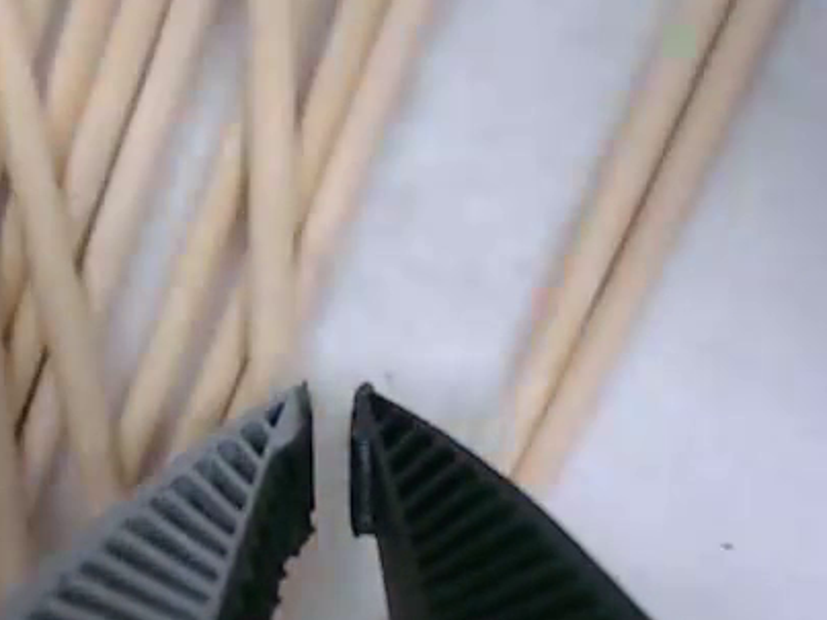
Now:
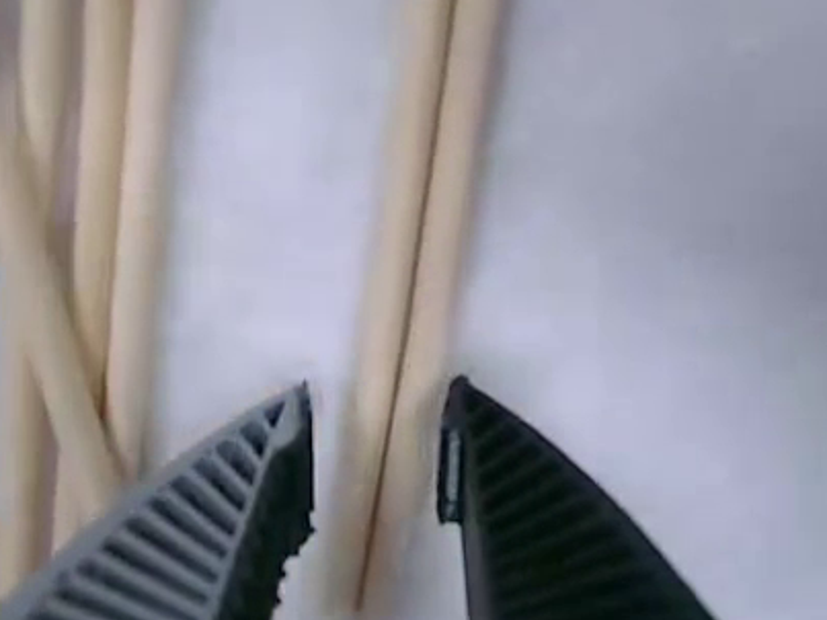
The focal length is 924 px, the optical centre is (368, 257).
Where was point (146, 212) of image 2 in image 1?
[399, 50]
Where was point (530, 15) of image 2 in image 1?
out of view
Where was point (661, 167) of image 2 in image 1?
out of view
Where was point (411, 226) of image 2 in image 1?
[661, 126]
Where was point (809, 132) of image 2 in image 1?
out of view
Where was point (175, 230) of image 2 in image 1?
[419, 78]
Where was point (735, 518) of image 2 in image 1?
out of view
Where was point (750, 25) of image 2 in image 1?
out of view
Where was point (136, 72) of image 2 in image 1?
out of view
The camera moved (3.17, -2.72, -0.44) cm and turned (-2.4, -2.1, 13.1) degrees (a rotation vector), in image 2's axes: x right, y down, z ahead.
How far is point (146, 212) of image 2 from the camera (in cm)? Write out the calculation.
Match in image 1: (399, 50)
Lens distortion: small
With the camera's turn undone = (399, 50) rotated by (2.4, 2.1, -13.1) degrees = (380, 4)
Shift in x = 380 − 146 = 234 px
Pixels from centre = 380 − 368 = 12 px
Depth = (focal length × move right − pixels from centre × move ahead) ÷ shift = (924 × 3.17 − 12 × (-0.44)) ÷ 234 = (2929.08 − (-5.28)) ÷ 234 = 2934.36 ÷ 234 = 12.5 cm
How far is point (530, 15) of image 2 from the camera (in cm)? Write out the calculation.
Match in image 1: out of view, so can't triangulate
Depth ≈ 11.5 cm
